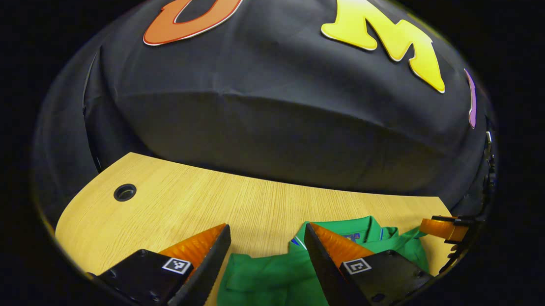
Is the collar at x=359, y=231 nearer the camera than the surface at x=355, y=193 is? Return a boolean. True
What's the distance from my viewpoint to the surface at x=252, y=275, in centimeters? 12.4 centimeters.
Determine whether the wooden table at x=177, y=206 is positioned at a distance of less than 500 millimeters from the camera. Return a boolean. True
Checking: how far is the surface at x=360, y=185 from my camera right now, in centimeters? 30.1 centimeters.
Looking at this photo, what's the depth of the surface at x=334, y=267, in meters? 0.067 meters.
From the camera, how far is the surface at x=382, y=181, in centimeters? 29.2 centimeters.
